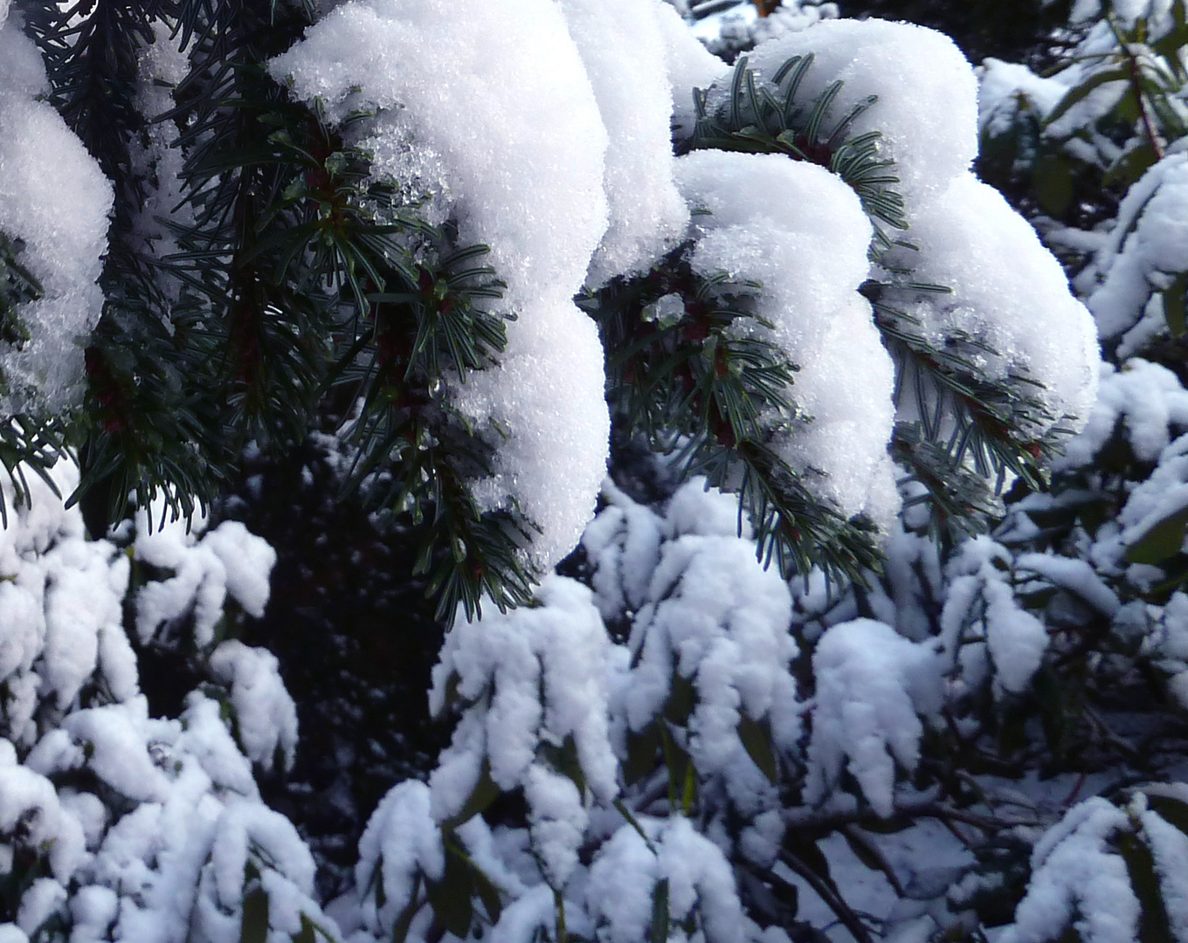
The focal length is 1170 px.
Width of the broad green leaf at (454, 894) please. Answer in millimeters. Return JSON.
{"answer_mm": 36}
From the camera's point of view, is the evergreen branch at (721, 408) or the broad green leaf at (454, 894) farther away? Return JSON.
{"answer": "broad green leaf"}
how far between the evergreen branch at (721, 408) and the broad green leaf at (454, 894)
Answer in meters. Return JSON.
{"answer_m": 0.66}
